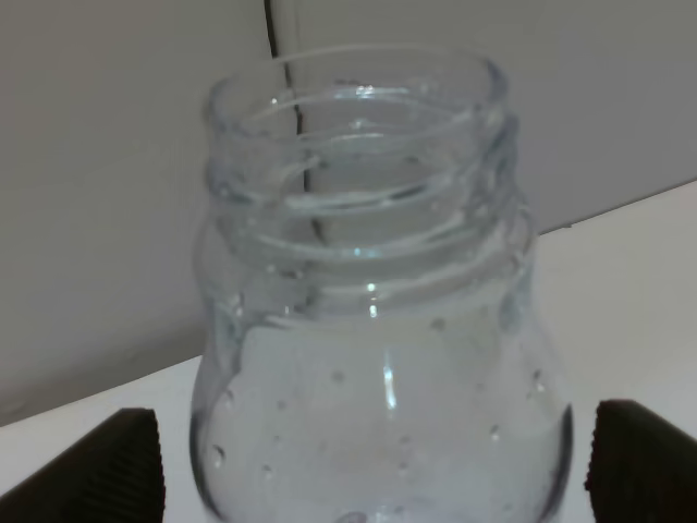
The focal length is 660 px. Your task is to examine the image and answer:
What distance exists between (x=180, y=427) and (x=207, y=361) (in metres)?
0.036

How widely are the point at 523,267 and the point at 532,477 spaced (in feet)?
0.399

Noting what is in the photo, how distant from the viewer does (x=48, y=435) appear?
23.9 centimetres

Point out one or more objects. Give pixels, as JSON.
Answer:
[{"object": "bottle", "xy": [370, 326]}]

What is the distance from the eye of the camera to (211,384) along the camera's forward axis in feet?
0.835

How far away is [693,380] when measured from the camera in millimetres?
235

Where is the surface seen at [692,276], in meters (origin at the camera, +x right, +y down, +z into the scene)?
(0.150, 0.008, 0.291)

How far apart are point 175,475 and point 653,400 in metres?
0.163

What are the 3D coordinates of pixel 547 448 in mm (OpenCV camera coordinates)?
(64, 61, 213)

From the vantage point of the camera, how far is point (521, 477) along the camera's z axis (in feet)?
0.669

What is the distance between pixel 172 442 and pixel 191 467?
0.014 meters

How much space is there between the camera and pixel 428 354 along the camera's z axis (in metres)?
0.259

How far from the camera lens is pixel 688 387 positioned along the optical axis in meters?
0.233

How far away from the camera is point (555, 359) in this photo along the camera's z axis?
25.0 cm

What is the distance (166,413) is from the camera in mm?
244
